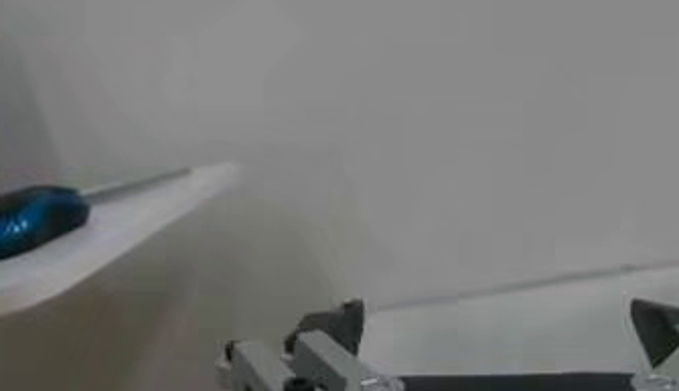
From this vantage point, how far off is the point at (193, 154), in inches? Number only.
31
Can you measure the point at (221, 252) to the point at (471, 339), in inches? Number only.
13
What's the distance between the point at (132, 150) and the point at (215, 219), in inches? Number only.
5
